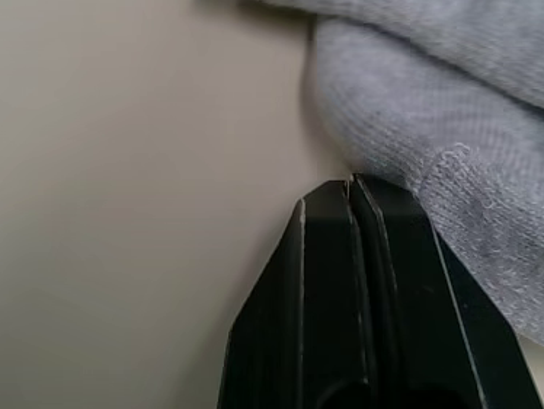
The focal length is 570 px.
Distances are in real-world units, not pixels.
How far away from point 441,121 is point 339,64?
0.068 ft

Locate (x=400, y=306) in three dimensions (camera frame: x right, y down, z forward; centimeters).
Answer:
(1.4, 1.1, 6.3)

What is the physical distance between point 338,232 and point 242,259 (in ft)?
0.09

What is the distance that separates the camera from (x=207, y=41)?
0.346 ft

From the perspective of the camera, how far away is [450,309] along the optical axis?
64 mm

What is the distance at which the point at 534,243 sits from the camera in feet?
0.26

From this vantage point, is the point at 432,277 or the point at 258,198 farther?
the point at 258,198

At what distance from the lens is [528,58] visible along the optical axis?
0.09 m

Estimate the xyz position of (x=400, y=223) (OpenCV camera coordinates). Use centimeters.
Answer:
(1.6, 0.2, 7.2)

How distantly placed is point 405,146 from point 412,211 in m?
0.02

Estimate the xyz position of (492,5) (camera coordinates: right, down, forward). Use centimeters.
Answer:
(3.9, -3.5, 9.5)

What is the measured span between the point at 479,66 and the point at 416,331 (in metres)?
0.05

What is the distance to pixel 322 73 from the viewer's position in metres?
0.10

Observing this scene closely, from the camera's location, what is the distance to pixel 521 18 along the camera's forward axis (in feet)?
0.31

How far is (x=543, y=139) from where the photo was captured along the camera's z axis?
9.1 cm

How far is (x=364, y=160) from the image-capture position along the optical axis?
0.09m

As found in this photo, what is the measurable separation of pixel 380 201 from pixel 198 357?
37 mm

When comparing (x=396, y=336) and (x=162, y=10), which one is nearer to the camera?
(x=396, y=336)

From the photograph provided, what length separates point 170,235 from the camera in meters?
0.10

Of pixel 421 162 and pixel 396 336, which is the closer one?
pixel 396 336

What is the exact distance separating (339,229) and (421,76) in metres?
0.04
